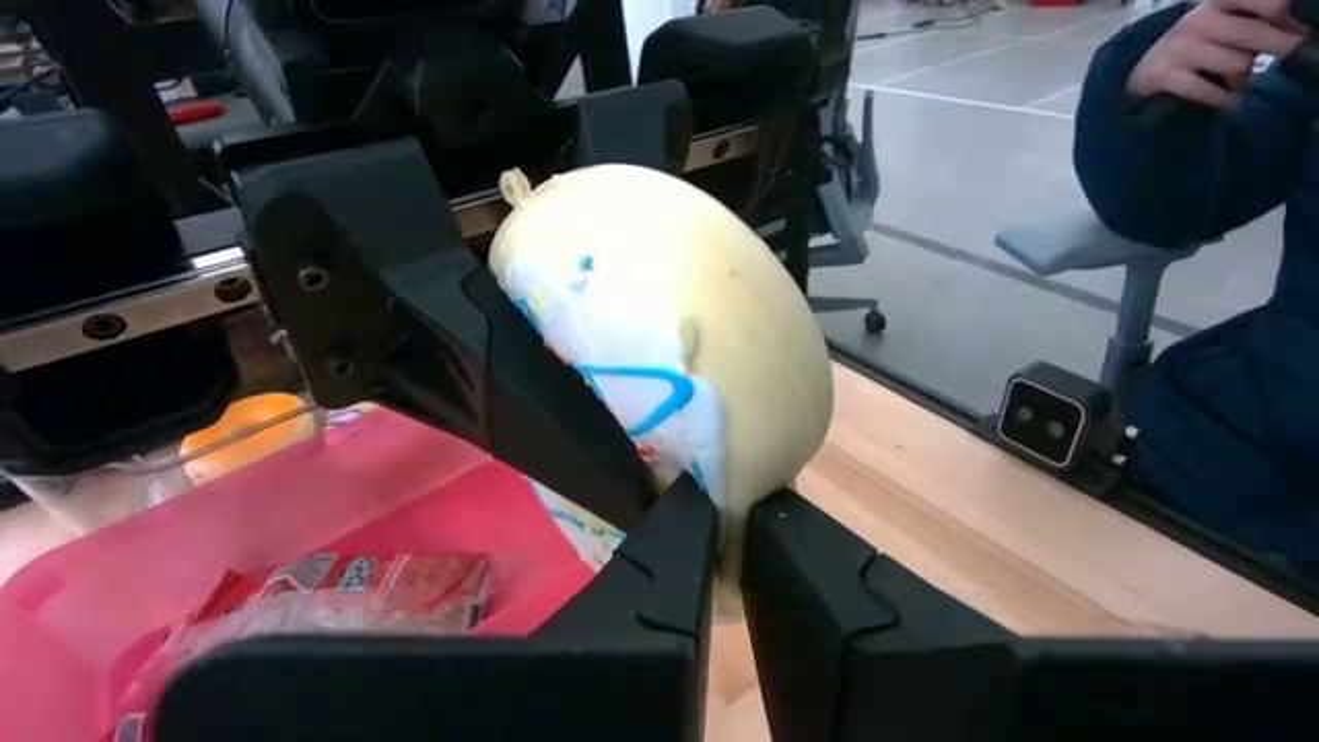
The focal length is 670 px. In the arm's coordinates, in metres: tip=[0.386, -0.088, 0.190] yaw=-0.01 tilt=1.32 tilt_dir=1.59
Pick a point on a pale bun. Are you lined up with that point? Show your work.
Pale bun: pixel (670, 341)
Spot straight below the gripper: (726, 493)
Error right in the image ≈ -0.006 m
Error up in the image ≈ -0.003 m
Image right, in the arm's axes = (cos(yaw), sin(yaw)) = (cos(-0.01), sin(-0.01)) = (1.000, -0.010)
Image up, in the arm's axes = (-sin(yaw), cos(yaw)) = (0.010, 1.000)
Move = error right * image right + error up * image up = -0.006 * (1.000, -0.010) + (-0.003) * (0.010, 1.000) = (-0.006, -0.003) m
Target = tip + move = (0.386, -0.088) + (-0.006, -0.003) = (0.380, -0.091) m
Distance to move = sqrt((-0.006)^2 + (-0.003)^2) = 0.007 m
Lined up (within 0.02 m)? 0.007 < 0.02, so yes
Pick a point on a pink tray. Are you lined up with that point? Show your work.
Pink tray: pixel (227, 508)
Spot straight below the gripper: (726, 493)
Error right in the image ≈ -0.269 m
Error up in the image ≈ 0.175 m (as if seen from straight overhead; perspective puts the point's pixel below the landing spot)
Image right, in the arm's axes = (cos(yaw), sin(yaw)) = (cos(-0.01), sin(-0.01)) = (1.000, -0.010)
Image up, in the arm's axes = (-sin(yaw), cos(yaw)) = (0.010, 1.000)
Move = error right * image right + error up * image up = -0.269 * (1.000, -0.010) + 0.175 * (0.010, 1.000) = (-0.267, 0.178) m
Target = tip + move = (0.386, -0.088) + (-0.267, 0.178) = (0.119, 0.090) m
Distance to move = sqrt((-0.267)^2 + 0.178^2) = 0.321 m
Lined up (within 0.02 m)? 0.321 >= 0.02, so no
